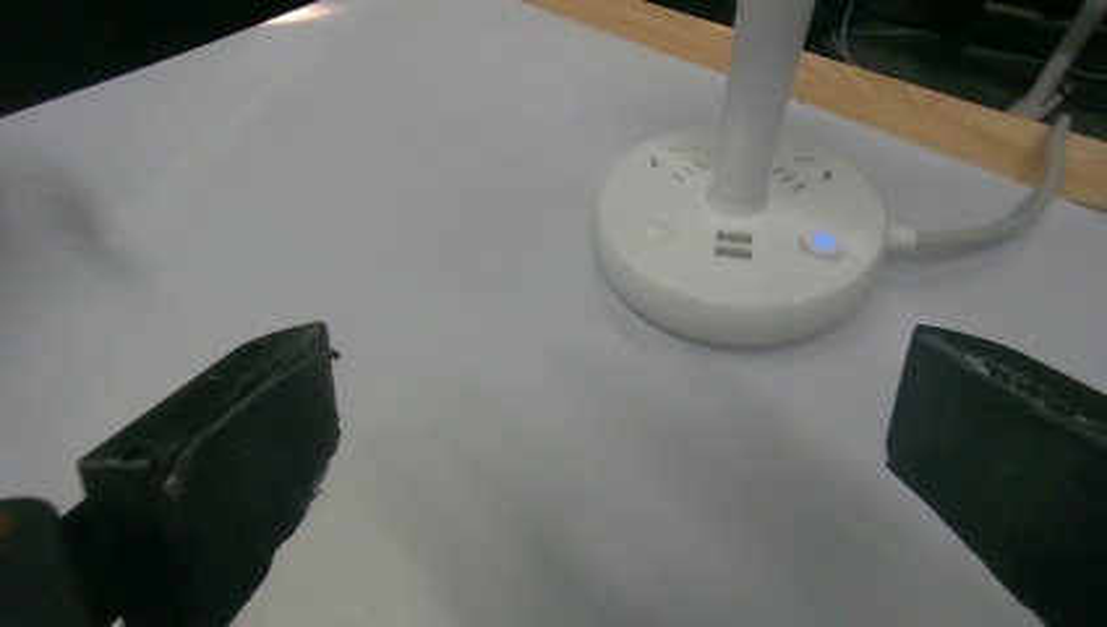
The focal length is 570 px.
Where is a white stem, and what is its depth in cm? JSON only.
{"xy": [761, 90], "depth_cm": 18.8}
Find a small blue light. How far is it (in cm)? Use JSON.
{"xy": [821, 241], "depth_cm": 21.3}
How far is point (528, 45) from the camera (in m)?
0.402
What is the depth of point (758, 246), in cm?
21.7
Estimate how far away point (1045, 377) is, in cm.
6.8
